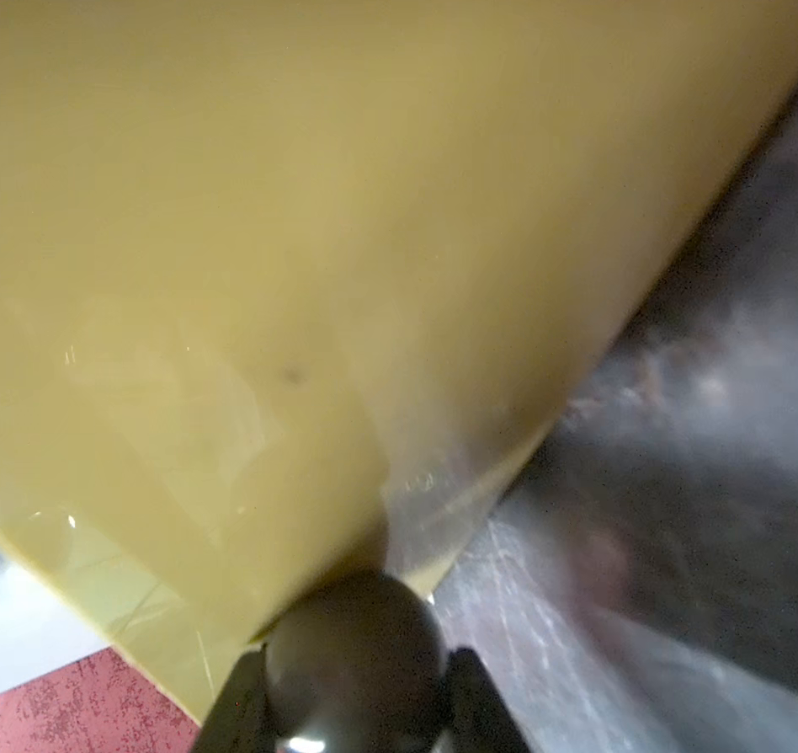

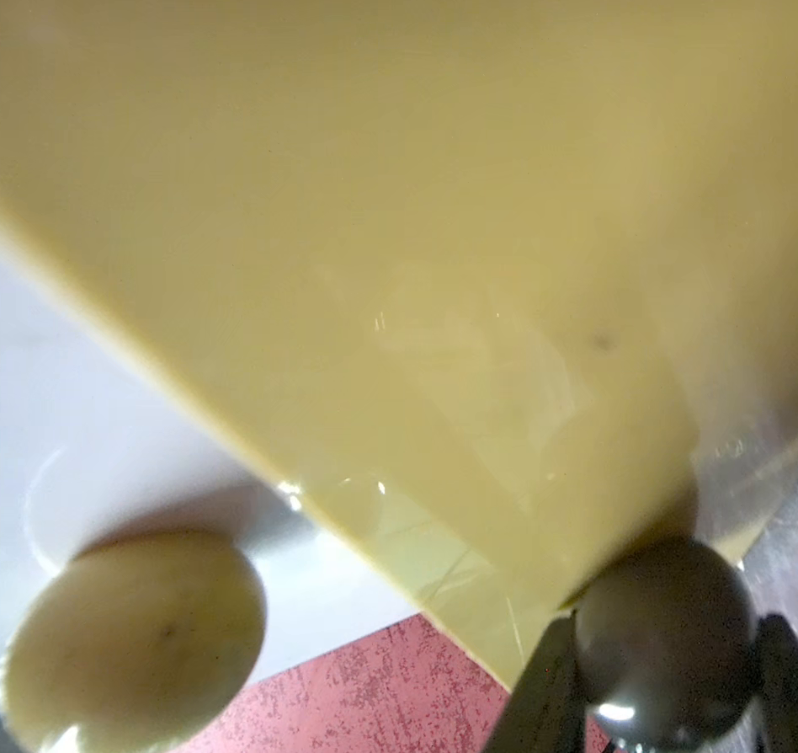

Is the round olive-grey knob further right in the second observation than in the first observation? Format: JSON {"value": "yes"}
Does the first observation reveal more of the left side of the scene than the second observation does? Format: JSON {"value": "no"}
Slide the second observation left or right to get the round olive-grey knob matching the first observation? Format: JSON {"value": "left"}
